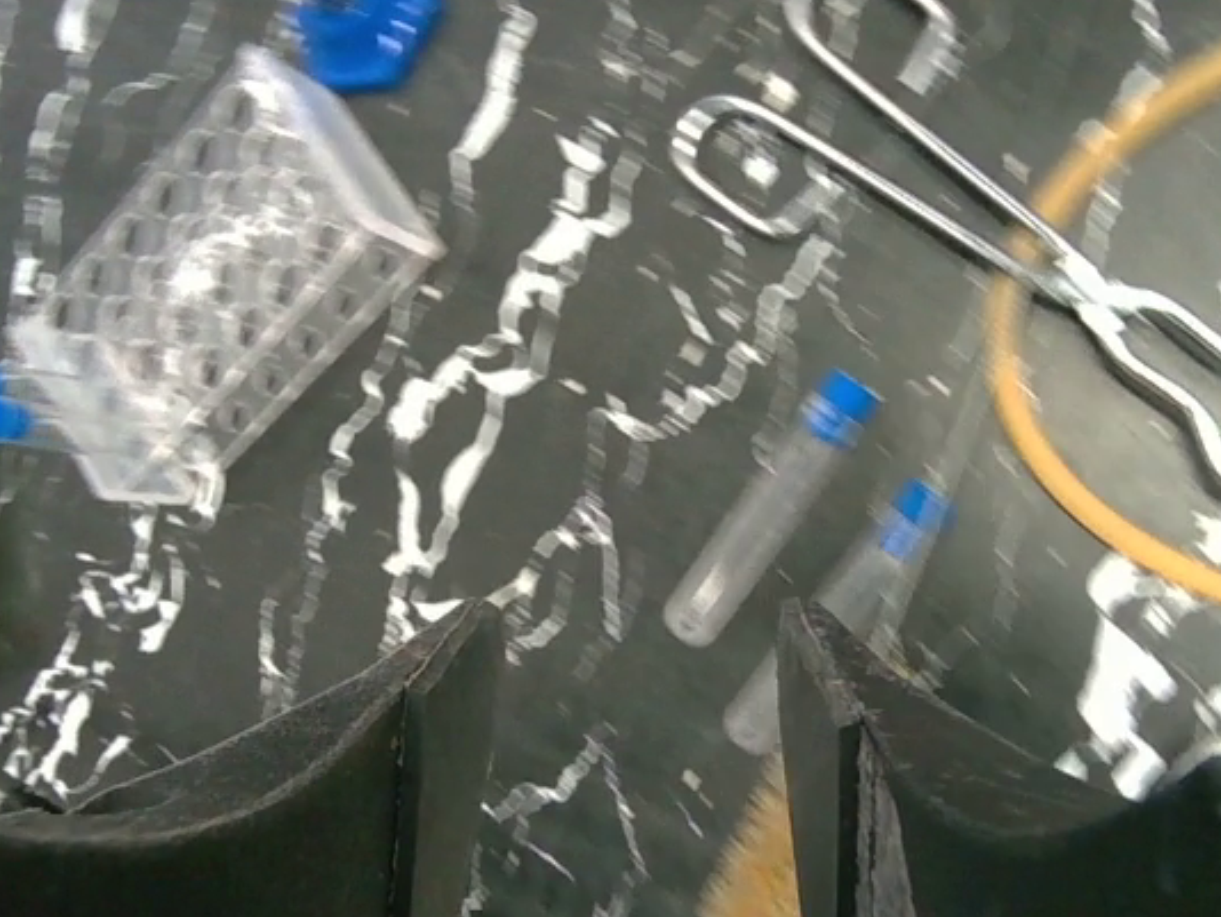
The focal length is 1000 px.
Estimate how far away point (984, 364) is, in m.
0.255
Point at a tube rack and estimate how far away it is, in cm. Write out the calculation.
Pixel: (225, 268)
Edges: (74, 454), (360, 130)
Size in pixels = sqrt((360 - 74)^2 + (454 - 130)^2) = 432 px
Physical size: about 13.7 cm
Depth = focal length * physical size / size in pixels = 1000 * 13.7 / 432 = 31.7 cm
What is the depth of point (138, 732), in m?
0.353
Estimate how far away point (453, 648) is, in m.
0.120
